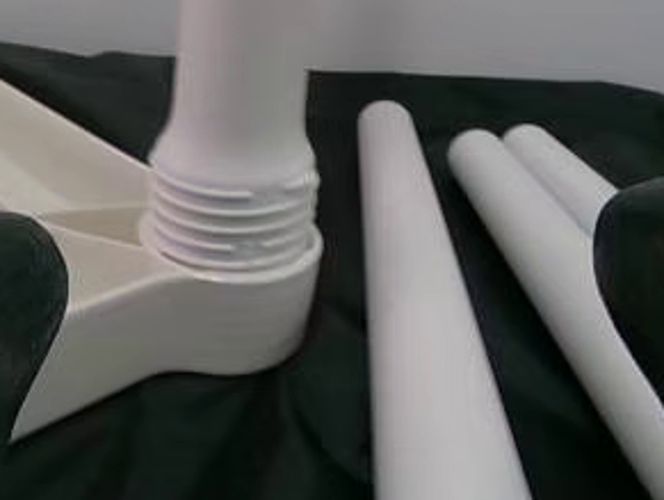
Input: Camera distance of the loose legs near (x=432, y=405), in centimeters? Reply in plain English.
Output: Approximately 23.3 cm.
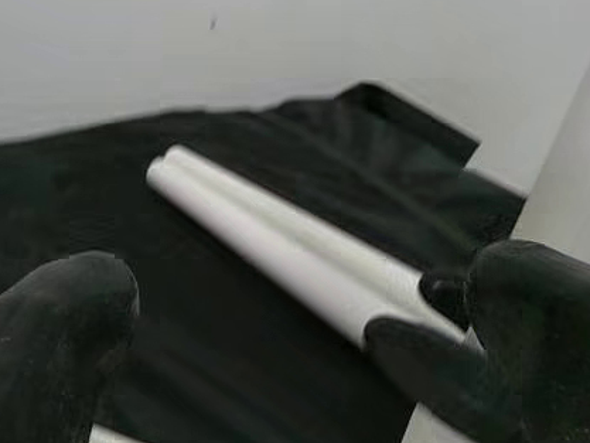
Input: Camera distance of point (x=303, y=292), in centimeters? Reply in plain English.
Output: Approximately 42.2 cm.
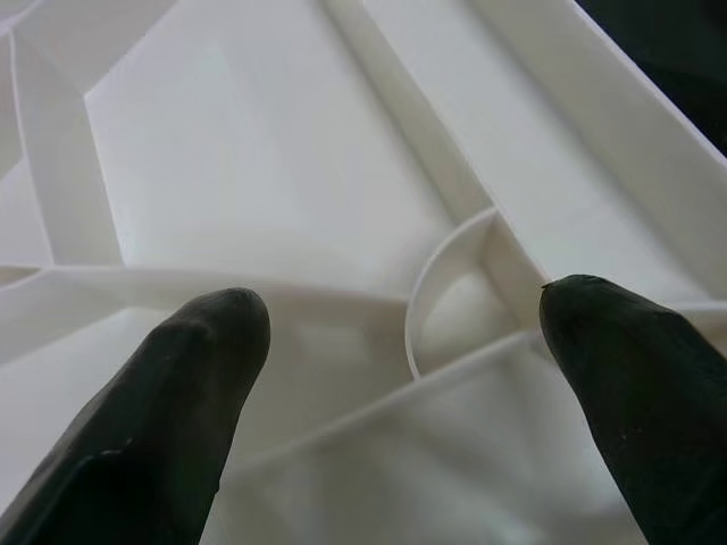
Input: Camera distance of point (x=283, y=232), in centimeters? Reply in plain English.
Output: Approximately 16.7 cm.
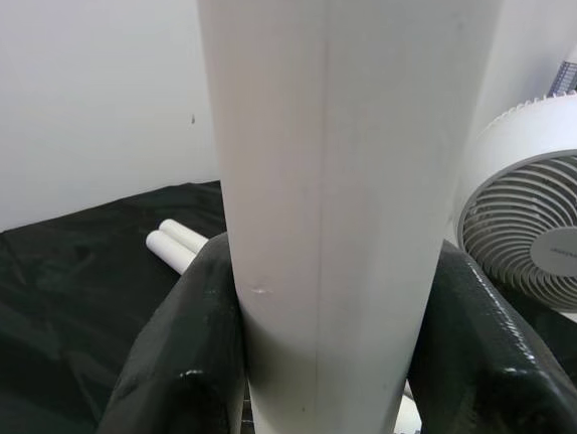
Input: Camera distance of the tube near (x=324, y=179), in centimeters? Reply in plain English.
Output: Approximately 5.3 cm.
